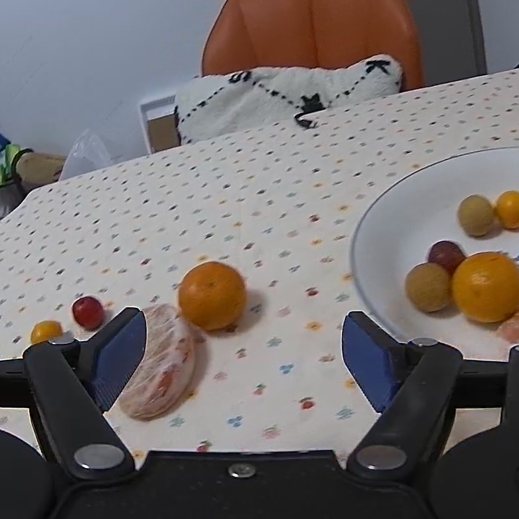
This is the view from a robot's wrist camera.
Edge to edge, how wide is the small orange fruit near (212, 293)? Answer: 4.3 centimetres.
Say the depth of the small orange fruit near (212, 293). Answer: 28.5 centimetres.
